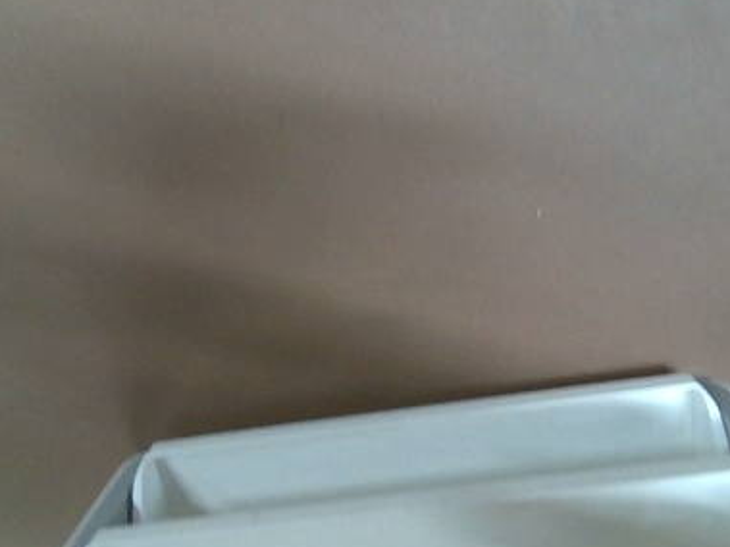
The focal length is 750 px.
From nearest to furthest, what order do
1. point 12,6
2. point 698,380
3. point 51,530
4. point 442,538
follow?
point 442,538 → point 12,6 → point 698,380 → point 51,530

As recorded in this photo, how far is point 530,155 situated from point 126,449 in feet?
0.778

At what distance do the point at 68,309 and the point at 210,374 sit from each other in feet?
0.237

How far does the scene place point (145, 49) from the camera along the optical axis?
30.3cm

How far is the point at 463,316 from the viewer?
333 mm

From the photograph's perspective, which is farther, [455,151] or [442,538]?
[455,151]

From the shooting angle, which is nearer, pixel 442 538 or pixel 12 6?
pixel 442 538

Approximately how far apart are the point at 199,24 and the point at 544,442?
0.738ft

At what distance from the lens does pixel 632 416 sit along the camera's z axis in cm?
31.7

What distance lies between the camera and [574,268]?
323 millimetres

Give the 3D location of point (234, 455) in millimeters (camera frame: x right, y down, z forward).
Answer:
(-61, 85, 343)

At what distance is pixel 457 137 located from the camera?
0.308 metres

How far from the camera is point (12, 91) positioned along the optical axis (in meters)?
0.311

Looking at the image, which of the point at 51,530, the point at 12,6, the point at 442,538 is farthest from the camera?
the point at 51,530

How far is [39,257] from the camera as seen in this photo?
1.095 ft

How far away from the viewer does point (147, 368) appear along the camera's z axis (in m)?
0.349

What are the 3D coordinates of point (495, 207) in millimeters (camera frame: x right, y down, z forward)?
(54, -27, 316)

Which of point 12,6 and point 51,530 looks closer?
point 12,6

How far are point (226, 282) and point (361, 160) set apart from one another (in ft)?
0.266

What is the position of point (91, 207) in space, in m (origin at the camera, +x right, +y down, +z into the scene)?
(-0.120, -0.029, 0.325)

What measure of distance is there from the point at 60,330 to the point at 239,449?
0.101 meters

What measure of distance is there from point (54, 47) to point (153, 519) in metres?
0.206

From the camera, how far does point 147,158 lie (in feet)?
1.041
